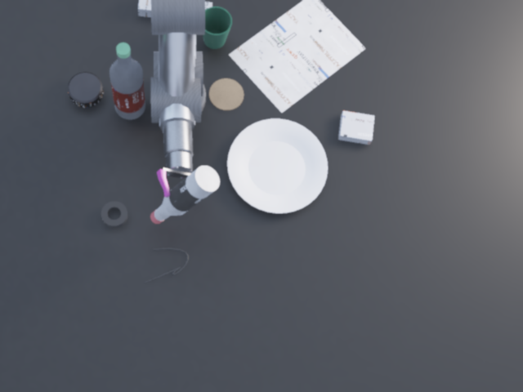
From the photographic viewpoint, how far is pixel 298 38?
7.475 feet

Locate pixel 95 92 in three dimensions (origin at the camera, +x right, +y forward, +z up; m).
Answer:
(-0.411, 2.139, 0.255)

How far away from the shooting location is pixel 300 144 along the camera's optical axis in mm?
2174

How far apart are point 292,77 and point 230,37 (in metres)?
0.195

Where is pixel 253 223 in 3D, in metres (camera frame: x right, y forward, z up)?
(-0.019, 2.107, -0.067)

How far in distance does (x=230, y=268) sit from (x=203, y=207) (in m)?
0.165

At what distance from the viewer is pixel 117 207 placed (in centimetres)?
206.8

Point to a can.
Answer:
[85,89]

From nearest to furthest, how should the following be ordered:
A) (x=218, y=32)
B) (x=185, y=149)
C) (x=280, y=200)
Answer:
(x=185, y=149) → (x=280, y=200) → (x=218, y=32)

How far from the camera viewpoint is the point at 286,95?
222.3 centimetres

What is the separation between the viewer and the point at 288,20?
2.293 metres

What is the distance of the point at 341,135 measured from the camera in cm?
217.3

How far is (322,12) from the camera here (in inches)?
90.93

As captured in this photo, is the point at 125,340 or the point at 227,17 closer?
the point at 125,340

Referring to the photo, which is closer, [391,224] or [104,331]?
[104,331]

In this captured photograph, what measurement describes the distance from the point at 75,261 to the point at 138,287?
160 millimetres

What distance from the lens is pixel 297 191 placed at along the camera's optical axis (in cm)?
213.6

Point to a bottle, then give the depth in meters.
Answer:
[187,193], 1.848 meters

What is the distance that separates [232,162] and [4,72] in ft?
2.030
